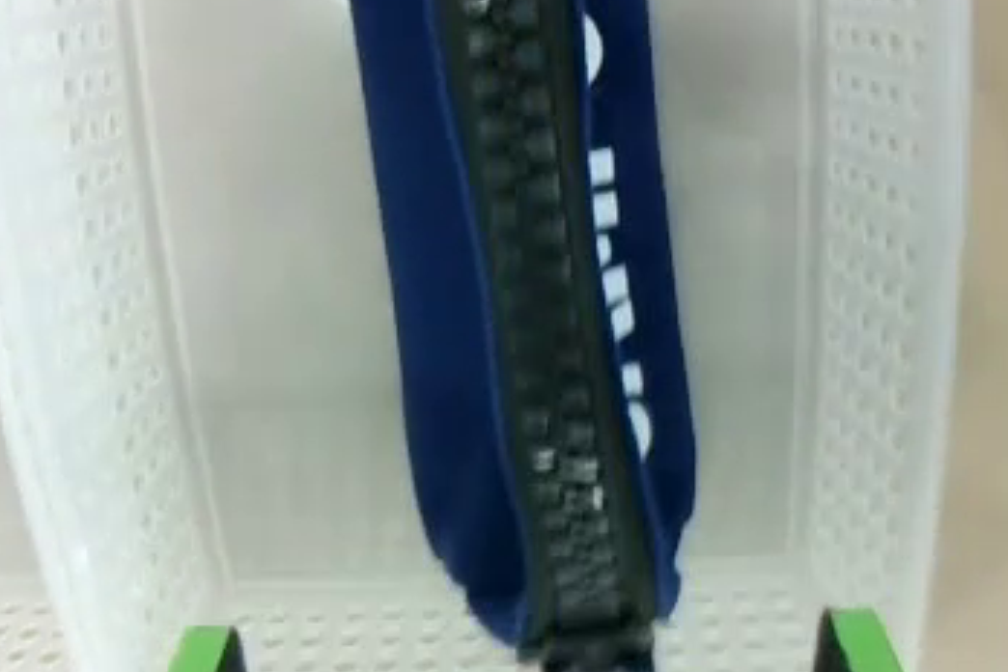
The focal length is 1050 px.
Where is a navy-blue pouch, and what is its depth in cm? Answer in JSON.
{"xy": [519, 172], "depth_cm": 18.3}
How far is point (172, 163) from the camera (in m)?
0.280
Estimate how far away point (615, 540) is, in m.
0.210
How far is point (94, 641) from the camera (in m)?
0.247
